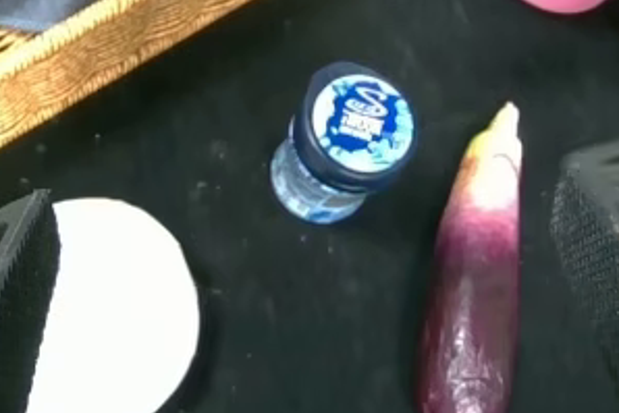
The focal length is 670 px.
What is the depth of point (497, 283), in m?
0.29
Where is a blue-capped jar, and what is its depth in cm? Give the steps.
Position in the image: (343, 152)
Edge pixels: (290, 122), (397, 173)
Size in the image = sqrt((397 - 290)^2 + (173 - 122)^2) = 119 px
Real size ≈ 4.6 cm
Depth = focal length * real size / size in the image = 670 * 4.6 / 119 = 25.9 cm
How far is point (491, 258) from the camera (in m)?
0.29
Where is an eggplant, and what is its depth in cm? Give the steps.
Position in the image: (468, 333)
Edge pixels: (435, 274), (518, 279)
Size in the image = sqrt((518 - 435)^2 + (279 - 274)^2) = 83 px
Real size ≈ 3.6 cm
Depth = focal length * real size / size in the image = 670 * 3.6 / 83 = 29.1 cm
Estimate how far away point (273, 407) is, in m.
0.31
